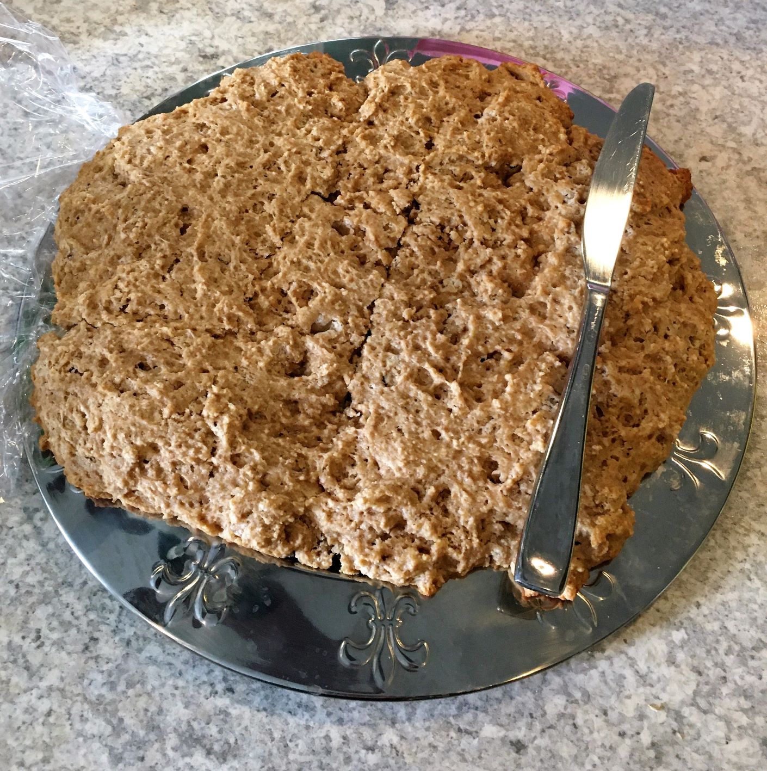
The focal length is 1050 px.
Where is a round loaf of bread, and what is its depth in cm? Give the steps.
Position in the image: (362, 318)
Edges: (56, 313), (713, 332)
Size in pixels = sqrt((713 - 56)^2 + (332 - 313)^2) = 657 px
Actual size ≈ 30.4 cm
Distance = focal length * actual size / size in pixels = 1050 * 30.4 / 657 = 48.6 cm
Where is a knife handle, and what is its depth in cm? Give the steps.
Position in the image: (563, 467)
Edges: (537, 590), (597, 287)
Size in pixels = sqrt((597 - 537)^2 + (590 - 287)^2) = 309 px
Actual size ≈ 13.0 cm
Distance = focal length * actual size / size in pixels = 1050 * 13.0 / 309 = 44.2 cm
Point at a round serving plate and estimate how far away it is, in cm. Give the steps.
Position in the image: (465, 610)
Edges: (173, 637), (750, 362)
Size in pixels = sqrt((750 - 173)^2 + (637 - 362)^2) = 639 px
Actual size ≈ 28.1 cm
Distance = focal length * actual size / size in pixels = 1050 * 28.1 / 639 = 46.2 cm
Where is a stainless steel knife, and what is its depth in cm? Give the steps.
Position in the image: (576, 395)
Edges: (541, 592), (641, 83)
Size in pixels = sqrt((641 - 541)^2 + (592 - 83)^2) = 519 px
Actual size ≈ 22.6 cm
Distance = focal length * actual size / size in pixels = 1050 * 22.6 / 519 = 45.7 cm
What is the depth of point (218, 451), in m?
0.458
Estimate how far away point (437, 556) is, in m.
0.447
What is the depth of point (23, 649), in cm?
48.9
